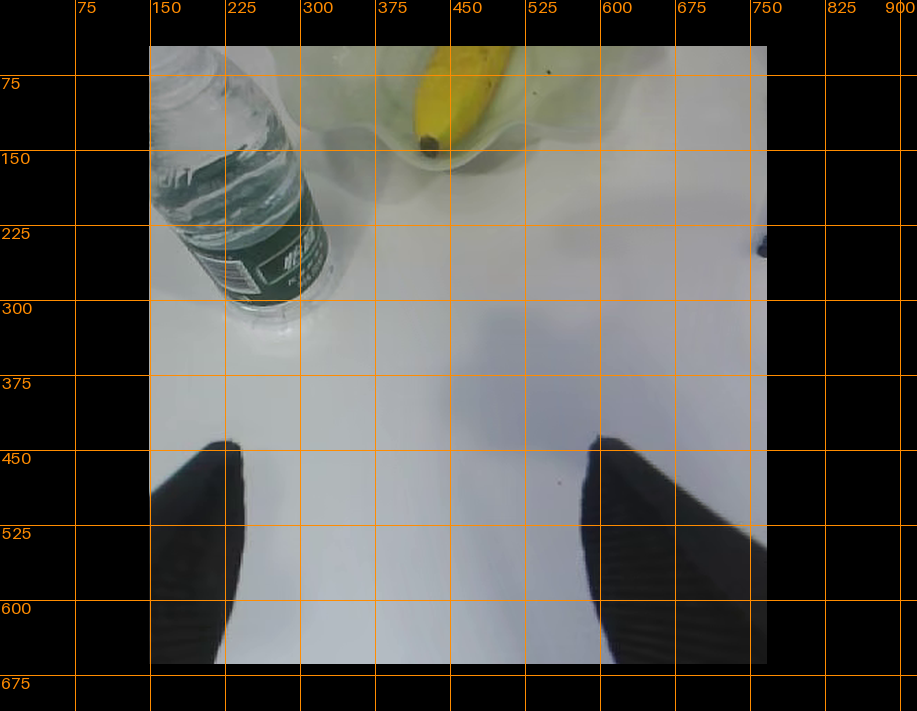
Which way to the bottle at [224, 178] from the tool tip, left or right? left
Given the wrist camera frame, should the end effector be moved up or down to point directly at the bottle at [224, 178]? up
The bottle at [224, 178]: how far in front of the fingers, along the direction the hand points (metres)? 0.143 m
